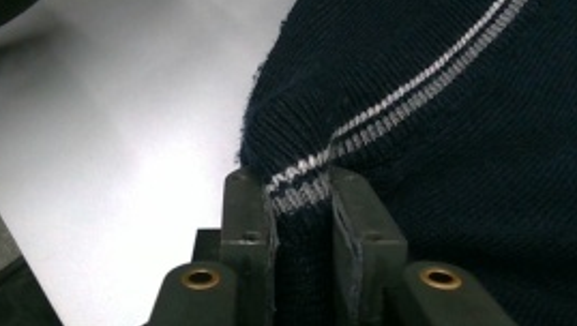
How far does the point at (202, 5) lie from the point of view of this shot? Around 20 cm
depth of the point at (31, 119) Around 18 cm
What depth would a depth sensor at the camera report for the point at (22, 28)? Around 20 cm
